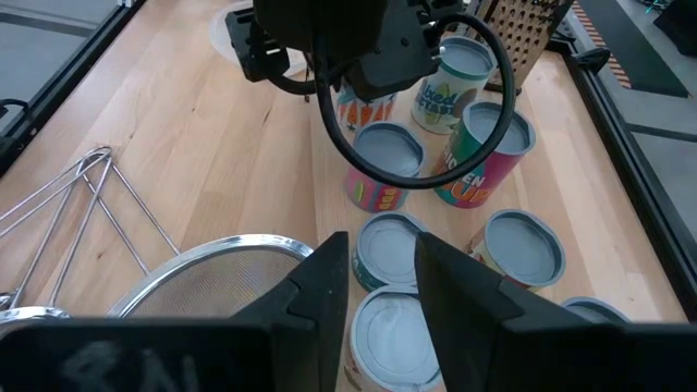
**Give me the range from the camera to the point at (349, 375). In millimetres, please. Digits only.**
251

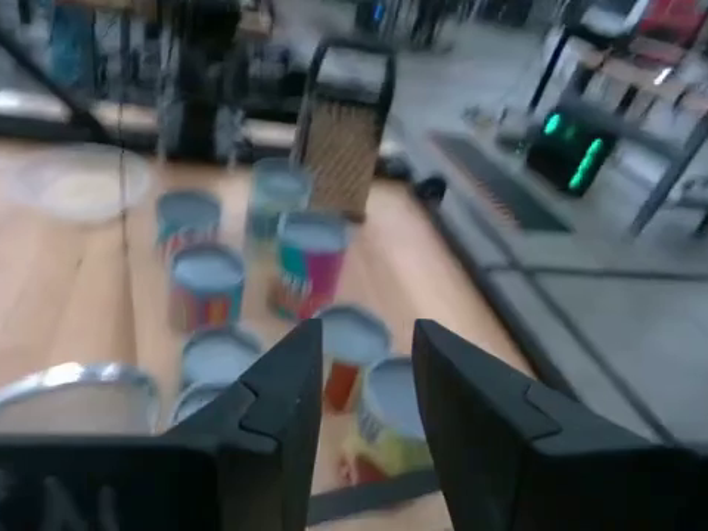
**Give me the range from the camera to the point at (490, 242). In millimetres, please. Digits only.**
2910

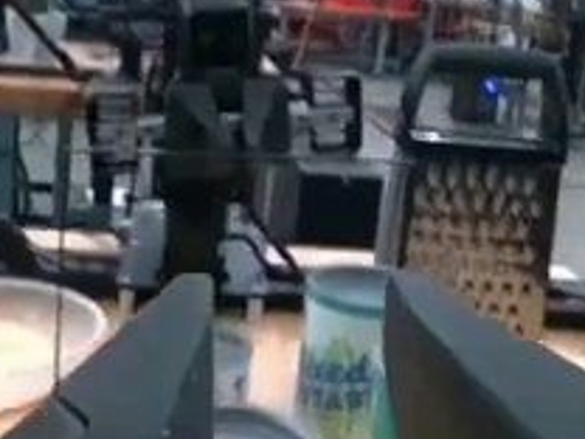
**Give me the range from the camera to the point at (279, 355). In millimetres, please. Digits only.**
712

